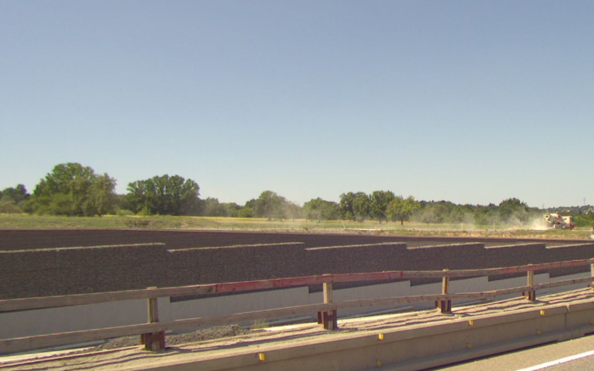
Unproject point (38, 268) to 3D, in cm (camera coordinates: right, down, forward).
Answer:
(-1346, 432, 3255)

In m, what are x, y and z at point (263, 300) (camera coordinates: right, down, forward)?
(-2.17, 7.41, 39.21)

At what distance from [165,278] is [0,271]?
28.1 ft

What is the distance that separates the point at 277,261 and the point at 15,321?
15.8 m

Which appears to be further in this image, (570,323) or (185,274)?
(185,274)

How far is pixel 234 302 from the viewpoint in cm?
3805

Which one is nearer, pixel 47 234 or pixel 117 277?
pixel 117 277

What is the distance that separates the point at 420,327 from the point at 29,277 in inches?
1032

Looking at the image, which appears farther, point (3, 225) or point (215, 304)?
point (3, 225)

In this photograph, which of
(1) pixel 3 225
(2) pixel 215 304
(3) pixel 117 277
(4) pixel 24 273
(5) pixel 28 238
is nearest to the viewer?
(4) pixel 24 273

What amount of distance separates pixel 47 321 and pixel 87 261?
3.61m

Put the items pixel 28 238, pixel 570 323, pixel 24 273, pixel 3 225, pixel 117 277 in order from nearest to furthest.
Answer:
pixel 570 323
pixel 24 273
pixel 117 277
pixel 28 238
pixel 3 225

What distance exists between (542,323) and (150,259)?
30468 millimetres

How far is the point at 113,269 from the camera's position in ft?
114

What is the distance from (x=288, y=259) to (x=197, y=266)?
262 inches

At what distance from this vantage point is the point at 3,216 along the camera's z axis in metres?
84.7

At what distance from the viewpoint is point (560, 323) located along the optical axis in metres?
8.07

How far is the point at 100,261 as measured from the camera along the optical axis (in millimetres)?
34255

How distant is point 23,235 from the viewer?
76607mm

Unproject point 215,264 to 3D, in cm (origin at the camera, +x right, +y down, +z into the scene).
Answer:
(-505, 491, 3791)

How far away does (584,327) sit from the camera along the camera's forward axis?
326 inches

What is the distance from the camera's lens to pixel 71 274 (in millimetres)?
33356

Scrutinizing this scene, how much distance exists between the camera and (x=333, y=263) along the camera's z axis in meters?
42.9
